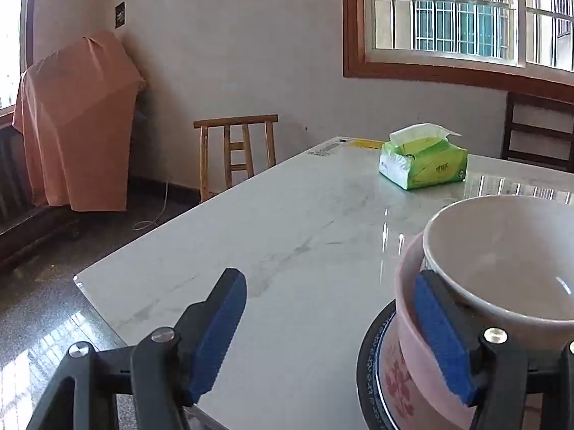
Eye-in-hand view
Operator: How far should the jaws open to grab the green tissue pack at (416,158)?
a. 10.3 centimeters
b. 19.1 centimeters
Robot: a.
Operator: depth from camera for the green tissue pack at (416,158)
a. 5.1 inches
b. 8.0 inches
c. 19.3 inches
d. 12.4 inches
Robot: c.
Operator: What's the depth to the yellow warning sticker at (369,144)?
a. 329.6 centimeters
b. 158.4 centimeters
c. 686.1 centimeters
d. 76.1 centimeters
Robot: d.
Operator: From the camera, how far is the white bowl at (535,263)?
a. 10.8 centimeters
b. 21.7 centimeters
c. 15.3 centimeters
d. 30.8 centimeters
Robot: c.
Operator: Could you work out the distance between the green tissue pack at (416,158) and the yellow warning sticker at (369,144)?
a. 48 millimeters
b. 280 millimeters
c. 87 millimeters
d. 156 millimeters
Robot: b.
